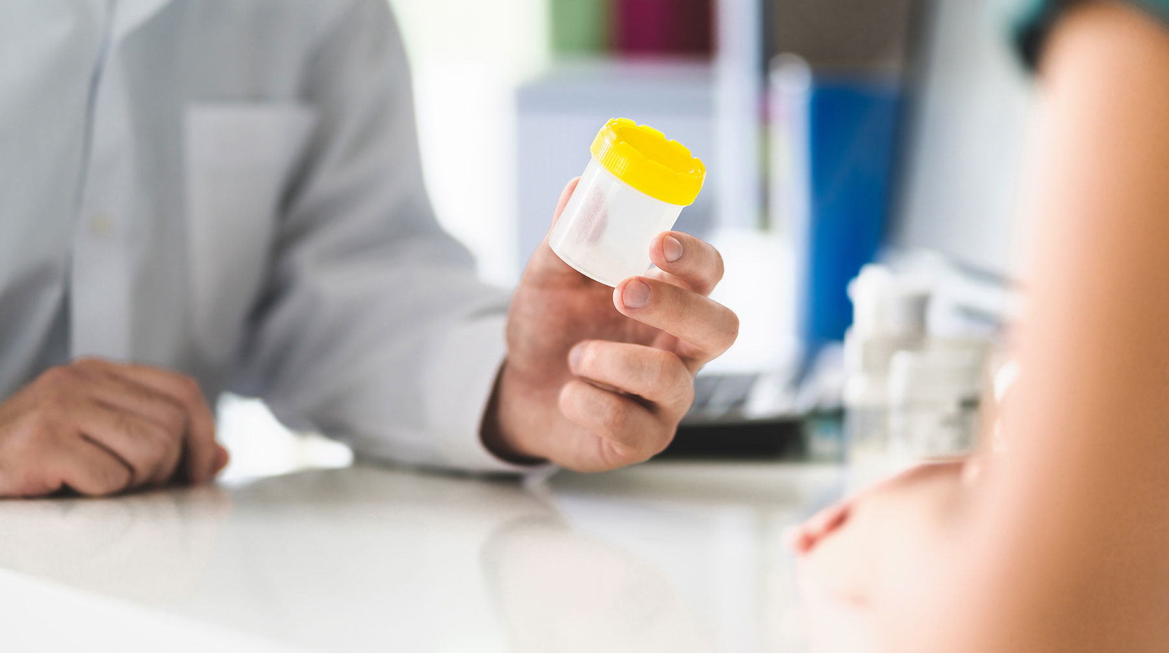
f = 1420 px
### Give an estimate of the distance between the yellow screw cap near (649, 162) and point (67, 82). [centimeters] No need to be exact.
45 cm

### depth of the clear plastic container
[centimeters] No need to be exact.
62 cm

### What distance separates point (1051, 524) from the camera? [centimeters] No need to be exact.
49 cm

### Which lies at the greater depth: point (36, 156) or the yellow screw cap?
point (36, 156)

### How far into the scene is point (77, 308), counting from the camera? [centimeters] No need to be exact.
93 cm

